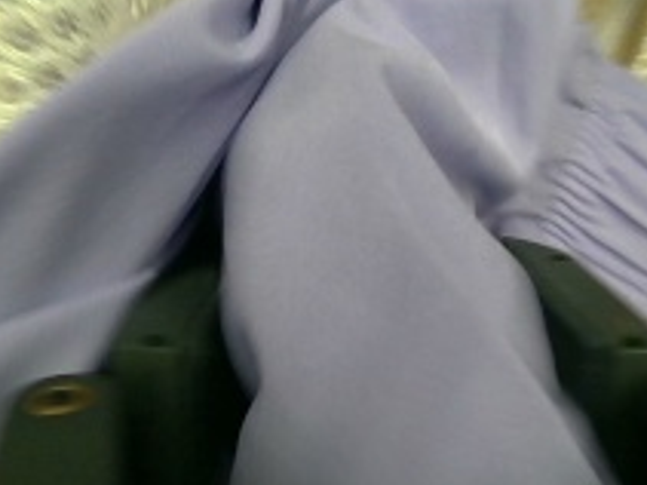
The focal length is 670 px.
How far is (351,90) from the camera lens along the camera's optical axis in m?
0.10

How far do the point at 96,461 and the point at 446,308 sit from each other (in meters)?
0.04

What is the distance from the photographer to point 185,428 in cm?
7.1

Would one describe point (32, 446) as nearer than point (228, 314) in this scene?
Yes

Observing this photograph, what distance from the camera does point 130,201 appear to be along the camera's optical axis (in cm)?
9.4

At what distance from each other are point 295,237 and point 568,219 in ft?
0.29

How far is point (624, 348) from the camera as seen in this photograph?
0.240 feet

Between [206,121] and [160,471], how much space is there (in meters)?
0.05

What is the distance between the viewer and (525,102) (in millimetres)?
138

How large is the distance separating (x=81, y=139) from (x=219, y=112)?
2.1 cm

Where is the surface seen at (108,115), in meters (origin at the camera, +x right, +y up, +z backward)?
(-0.029, 0.017, -0.091)

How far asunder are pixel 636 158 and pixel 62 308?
13.6 cm

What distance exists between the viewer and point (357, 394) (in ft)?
0.24

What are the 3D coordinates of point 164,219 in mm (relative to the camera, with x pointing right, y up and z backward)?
(-23, 3, -96)

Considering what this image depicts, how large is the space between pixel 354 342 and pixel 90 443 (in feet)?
0.10

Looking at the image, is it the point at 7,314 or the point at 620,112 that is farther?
the point at 620,112

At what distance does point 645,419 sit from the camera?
0.242 feet

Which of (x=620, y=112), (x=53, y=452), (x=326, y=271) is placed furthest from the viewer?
(x=620, y=112)

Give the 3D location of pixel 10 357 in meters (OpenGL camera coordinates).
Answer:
(-0.039, -0.014, -0.081)

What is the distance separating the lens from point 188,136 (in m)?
0.10

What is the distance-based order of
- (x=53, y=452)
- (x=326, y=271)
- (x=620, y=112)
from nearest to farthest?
(x=53, y=452), (x=326, y=271), (x=620, y=112)

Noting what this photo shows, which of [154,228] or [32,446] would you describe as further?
[154,228]

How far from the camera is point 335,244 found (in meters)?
0.09
